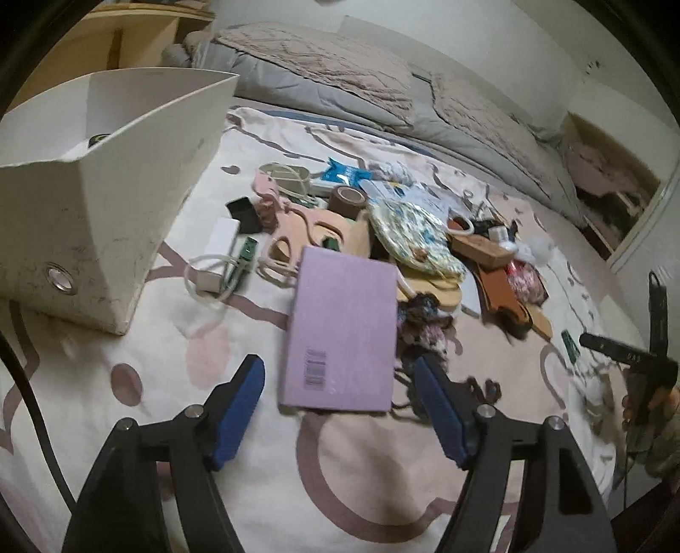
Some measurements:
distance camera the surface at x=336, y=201 The surface at x=336, y=201 sits about 26.4 centimetres away.
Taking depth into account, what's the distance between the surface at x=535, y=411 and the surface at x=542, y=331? About 11.9 centimetres apart.
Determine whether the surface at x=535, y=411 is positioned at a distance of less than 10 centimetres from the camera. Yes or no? No.
